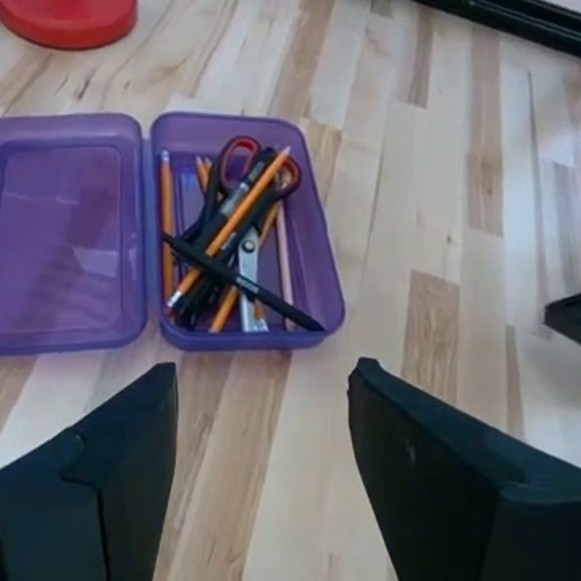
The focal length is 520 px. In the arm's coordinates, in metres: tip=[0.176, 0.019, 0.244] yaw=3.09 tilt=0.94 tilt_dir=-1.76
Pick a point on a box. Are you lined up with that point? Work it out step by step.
Box: pixel (52, 223)
Where the gripper would land if lowered vertically: (158, 548)
Gap right in the image ~ -0.103 m
Gap up in the image ~ 0.234 m
Image right, in the arm's axes = (cos(yaw), sin(yaw)) = (cos(3.09), sin(3.09)) = (-0.999, 0.052)
Image up, in the arm's axes = (-sin(yaw), cos(yaw)) = (-0.052, -0.999)
Move = gap right * image right + gap up * image up = -0.103 * (-0.999, 0.052) + 0.234 * (-0.052, -0.999) = (0.091, -0.239) m
Target = tip + move = (0.176, 0.019) + (0.091, -0.239) = (0.267, -0.220) m
Distance to move = sqrt(0.091**2 + (-0.239)**2) = 0.256 m
Lined up (within 0.02 m)? 0.256 >= 0.02, so no
